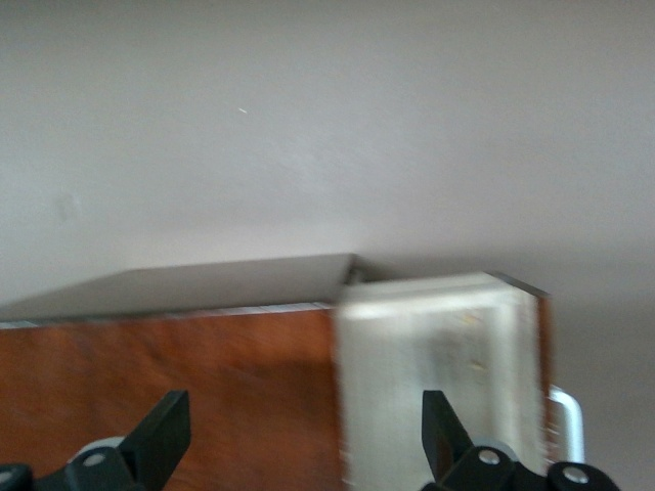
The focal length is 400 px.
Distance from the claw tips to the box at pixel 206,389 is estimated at 9 cm.
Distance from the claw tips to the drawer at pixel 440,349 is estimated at 11 cm.
